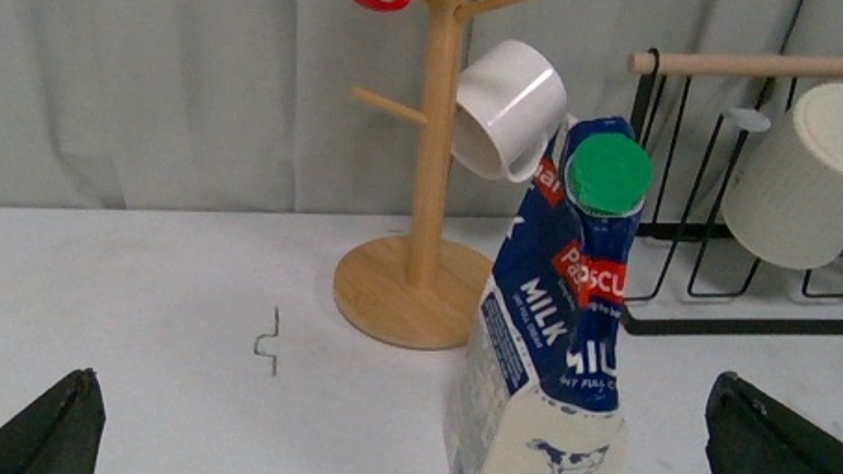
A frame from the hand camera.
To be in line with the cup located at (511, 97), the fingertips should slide 11.1 centimeters to the right.
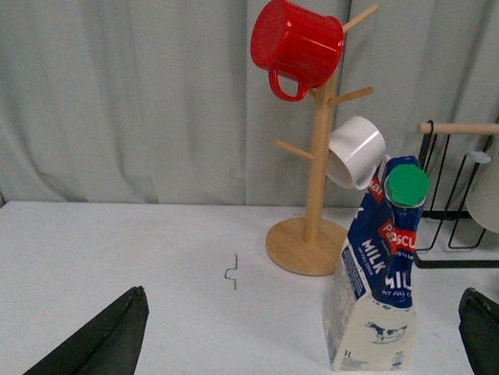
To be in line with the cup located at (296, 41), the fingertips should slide 2.4 centimeters to the right.
